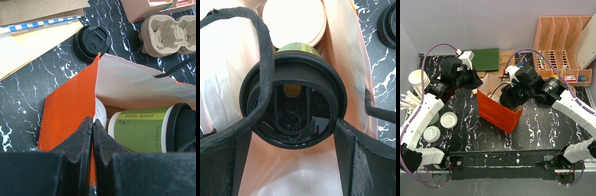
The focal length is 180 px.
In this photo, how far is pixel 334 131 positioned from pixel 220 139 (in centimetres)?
8.7

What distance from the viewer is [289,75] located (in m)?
0.12

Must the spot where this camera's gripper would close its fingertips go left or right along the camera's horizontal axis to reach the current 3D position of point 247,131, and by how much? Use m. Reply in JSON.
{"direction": "left", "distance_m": 0.033}

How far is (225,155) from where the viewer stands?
0.10 meters

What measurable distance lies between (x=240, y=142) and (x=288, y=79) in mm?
53

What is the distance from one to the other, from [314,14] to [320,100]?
14.5cm

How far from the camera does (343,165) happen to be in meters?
0.12

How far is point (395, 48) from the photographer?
0.34m

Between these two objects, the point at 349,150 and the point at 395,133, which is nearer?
the point at 349,150

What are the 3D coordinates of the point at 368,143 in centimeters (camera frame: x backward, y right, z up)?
(-8.6, 3.5, -2.2)

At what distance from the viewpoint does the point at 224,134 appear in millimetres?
102

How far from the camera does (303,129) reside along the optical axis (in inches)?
5.55

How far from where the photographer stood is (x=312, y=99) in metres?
0.13

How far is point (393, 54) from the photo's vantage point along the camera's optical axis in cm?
34.7

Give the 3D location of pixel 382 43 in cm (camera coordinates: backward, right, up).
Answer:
(-34.7, 16.8, 10.7)

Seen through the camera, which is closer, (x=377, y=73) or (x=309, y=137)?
(x=309, y=137)

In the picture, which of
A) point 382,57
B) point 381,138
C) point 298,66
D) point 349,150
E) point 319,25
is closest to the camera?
point 349,150

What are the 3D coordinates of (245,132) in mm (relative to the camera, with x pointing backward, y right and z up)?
(-130, -38, -25)

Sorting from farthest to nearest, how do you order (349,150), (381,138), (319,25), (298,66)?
1. (381,138)
2. (319,25)
3. (298,66)
4. (349,150)

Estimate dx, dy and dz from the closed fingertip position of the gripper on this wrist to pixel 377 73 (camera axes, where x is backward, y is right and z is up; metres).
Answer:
(-0.207, 0.167, 0.069)

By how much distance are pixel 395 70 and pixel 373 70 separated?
0.04 meters

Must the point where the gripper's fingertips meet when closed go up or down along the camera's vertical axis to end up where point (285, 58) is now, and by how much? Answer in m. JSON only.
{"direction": "up", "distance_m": 0.048}

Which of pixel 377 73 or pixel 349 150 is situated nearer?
pixel 349 150

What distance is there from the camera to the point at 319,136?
0.14 metres

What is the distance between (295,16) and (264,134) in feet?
0.52

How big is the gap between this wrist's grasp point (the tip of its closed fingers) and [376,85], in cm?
27.2

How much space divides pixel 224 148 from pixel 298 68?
6.9cm
